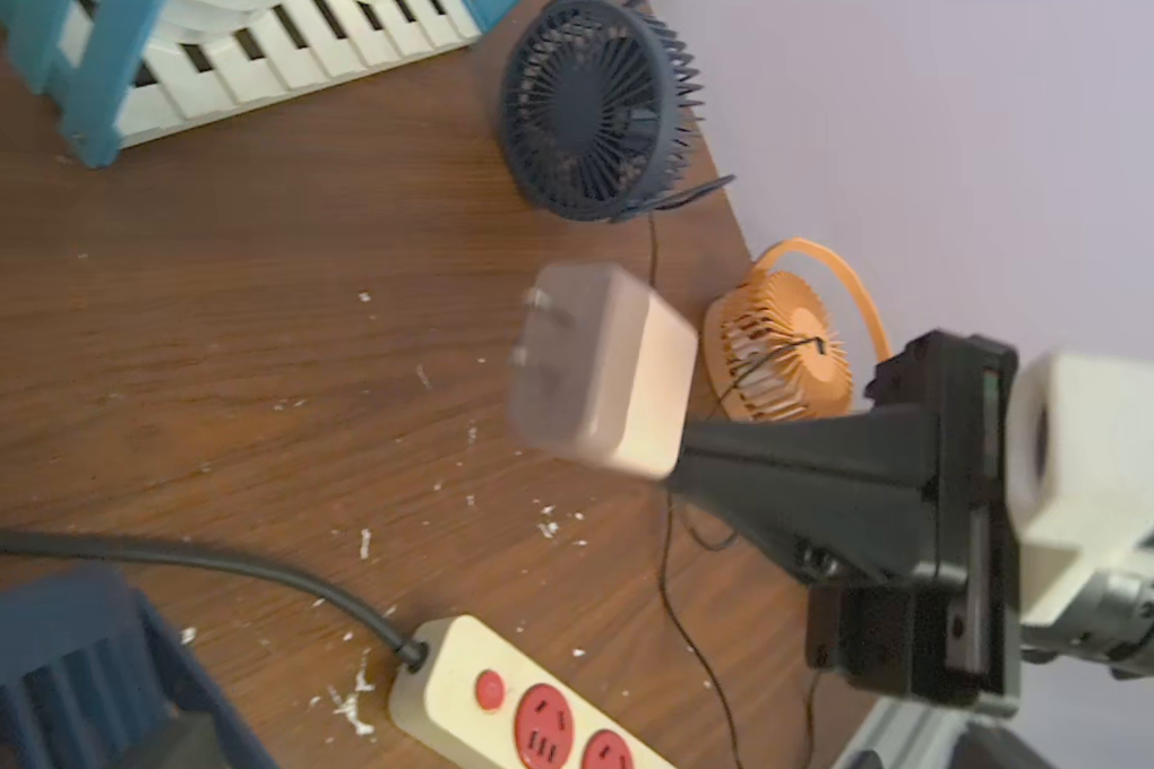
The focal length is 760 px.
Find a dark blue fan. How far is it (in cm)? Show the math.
Location: (602, 71)
Edge pixels: (500, 141), (694, 76)
Size in pixels = sqrt((694 - 500)^2 + (141 - 76)^2) = 205 px
True size: about 14.0 cm
Distance from the camera = focal length * true size / size in pixels = 760 * 14.0 / 205 = 51.9 cm
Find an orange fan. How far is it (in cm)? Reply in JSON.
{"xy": [775, 382], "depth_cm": 59.6}
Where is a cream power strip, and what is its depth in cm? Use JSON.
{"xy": [481, 703], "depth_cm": 34.3}
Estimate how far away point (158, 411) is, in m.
0.329
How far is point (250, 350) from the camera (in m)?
0.366
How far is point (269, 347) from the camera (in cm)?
37.3
